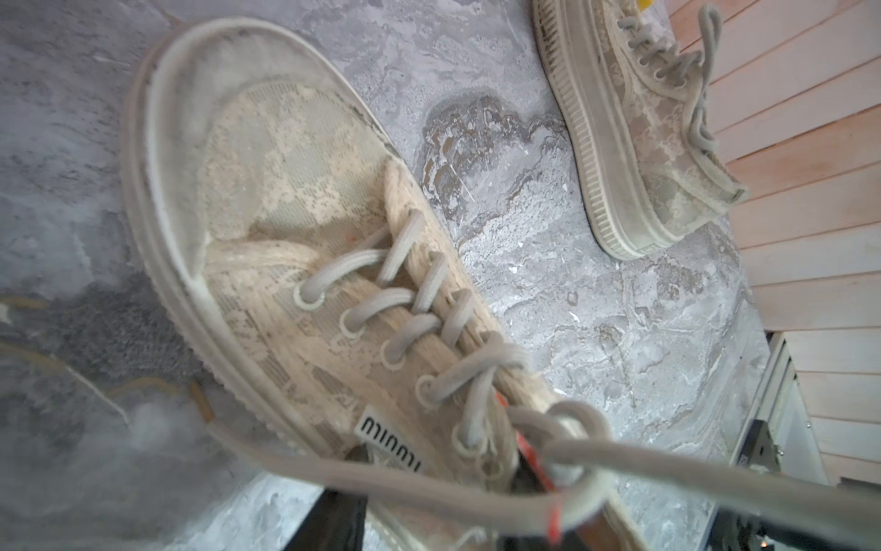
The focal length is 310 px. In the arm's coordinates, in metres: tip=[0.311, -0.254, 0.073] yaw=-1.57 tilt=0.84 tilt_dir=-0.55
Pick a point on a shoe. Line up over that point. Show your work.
Shoe: pixel (628, 87)
Where the gripper would land: (370, 422)
Offset right in the image ~ 0.157 m
Offset up in the image ~ 0.198 m
Image right, in the arm's axes = (cos(yaw), sin(yaw)) = (cos(-1.57), sin(-1.57)) = (0.001, -1.000)
Image up, in the arm's axes = (-sin(yaw), cos(yaw)) = (1.000, 0.001)
Move = offset right * image right + offset up * image up = 0.157 * (0.001, -1.000) + 0.198 * (1.000, 0.001) = (0.198, -0.157) m
Goal = tip + move = (0.311, -0.254) + (0.198, -0.157) = (0.509, -0.411) m
Distance to move = sqrt(0.198**2 + (-0.157)**2) = 0.253 m
Lined up already (within 0.02 m)? 0.253 >= 0.02, so no
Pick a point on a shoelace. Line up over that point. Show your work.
Shoelace: pixel (677, 67)
Where the gripper would land: (370, 422)
Offset right in the image ~ 0.180 m
Offset up in the image ~ 0.207 m
Image right, in the arm's axes = (cos(yaw), sin(yaw)) = (cos(-1.57), sin(-1.57)) = (0.001, -1.000)
Image up, in the arm's axes = (-sin(yaw), cos(yaw)) = (1.000, 0.001)
Move = offset right * image right + offset up * image up = 0.180 * (0.001, -1.000) + 0.207 * (1.000, 0.001) = (0.207, -0.180) m
Goal = tip + move = (0.311, -0.254) + (0.207, -0.180) = (0.518, -0.434) m
Distance to move = sqrt(0.207**2 + (-0.180)**2) = 0.274 m
Lined up already (within 0.02 m)? 0.274 >= 0.02, so no
